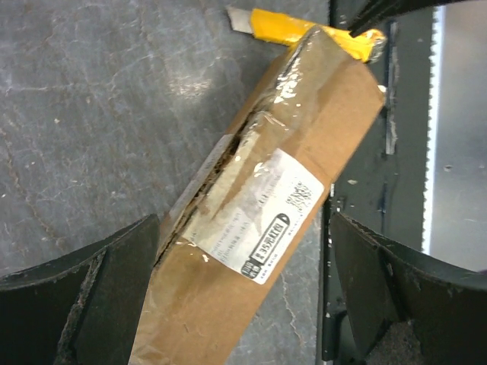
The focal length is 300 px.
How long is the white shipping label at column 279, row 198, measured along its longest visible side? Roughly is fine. roughly 8 cm
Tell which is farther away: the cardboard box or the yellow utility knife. the yellow utility knife
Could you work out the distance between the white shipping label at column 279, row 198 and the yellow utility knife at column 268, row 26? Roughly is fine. roughly 15 cm
